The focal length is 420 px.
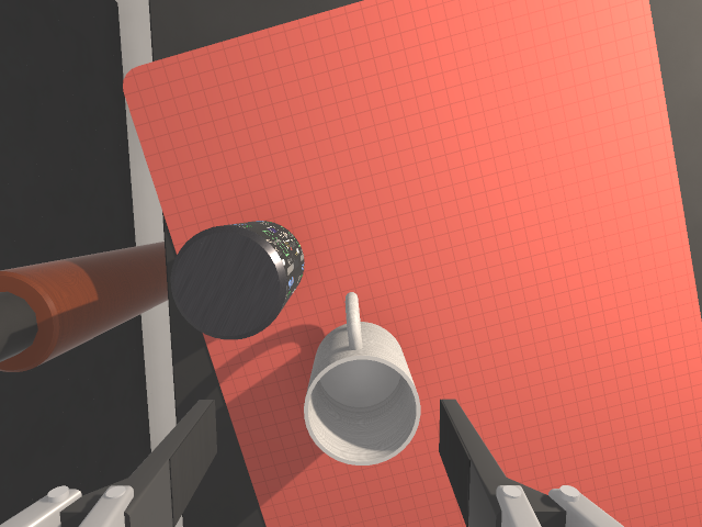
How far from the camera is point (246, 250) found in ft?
0.84

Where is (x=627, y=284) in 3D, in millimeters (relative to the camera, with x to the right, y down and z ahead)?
(248, 19, 372)

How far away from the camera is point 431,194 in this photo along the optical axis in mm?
362

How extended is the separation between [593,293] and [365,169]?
0.764ft

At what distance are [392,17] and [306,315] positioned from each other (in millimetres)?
263

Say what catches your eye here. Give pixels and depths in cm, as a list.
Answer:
- mug [361, 393]: 38.1 cm
- can [236, 278]: 26.0 cm

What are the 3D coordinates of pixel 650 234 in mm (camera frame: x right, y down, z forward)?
(265, -26, 366)

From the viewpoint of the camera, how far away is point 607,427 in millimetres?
390

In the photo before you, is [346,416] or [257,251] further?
[346,416]

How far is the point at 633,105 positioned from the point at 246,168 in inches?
13.15

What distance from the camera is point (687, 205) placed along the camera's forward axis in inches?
14.35

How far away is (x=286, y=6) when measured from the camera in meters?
0.34

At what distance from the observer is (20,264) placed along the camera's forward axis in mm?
634

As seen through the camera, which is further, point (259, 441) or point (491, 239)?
point (259, 441)

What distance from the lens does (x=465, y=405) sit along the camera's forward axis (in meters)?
0.39

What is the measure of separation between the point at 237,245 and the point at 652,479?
1.451 feet

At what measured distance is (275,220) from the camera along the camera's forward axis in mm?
364

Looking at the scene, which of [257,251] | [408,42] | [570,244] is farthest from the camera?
[570,244]
